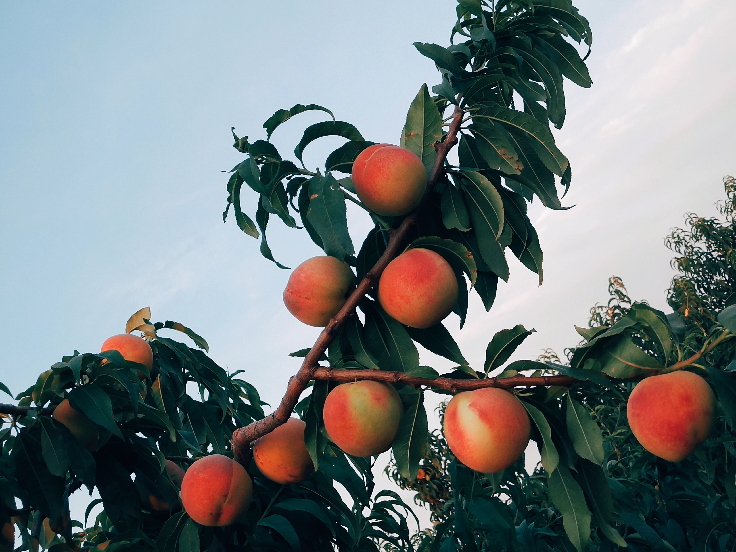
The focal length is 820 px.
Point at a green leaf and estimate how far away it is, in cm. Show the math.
Location: (528, 134)
Endpoints: (486, 104), (567, 165)
Size in pixels = √((567 − 486)² + (165 − 104)²) = 101 px
Real size ≈ 9.5 cm
Distance = focal length × real size ÷ size in pixels = 820 × 9.5 ÷ 101 = 77.1 cm
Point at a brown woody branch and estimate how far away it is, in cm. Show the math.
Location: (345, 312)
Endpoints: (242, 462), (463, 112)
Size in pixels = √((463 − 242)² + (462 − 112)²) = 414 px
Real size ≈ 36.8 cm
Distance = focal length × real size ÷ size in pixels = 820 × 36.8 ÷ 414 = 72.9 cm
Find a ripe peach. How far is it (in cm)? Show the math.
Location: (671, 414)
Endpoints: (644, 447), (701, 377)
Size in pixels = √((701 − 644)² + (447 − 377)²) = 90 px
Real size ≈ 7.0 cm
Distance = focal length × real size ÷ size in pixels = 820 × 7.0 ÷ 90 = 63.8 cm
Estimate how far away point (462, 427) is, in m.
0.662
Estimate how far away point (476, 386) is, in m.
0.675
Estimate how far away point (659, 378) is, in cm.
64.4
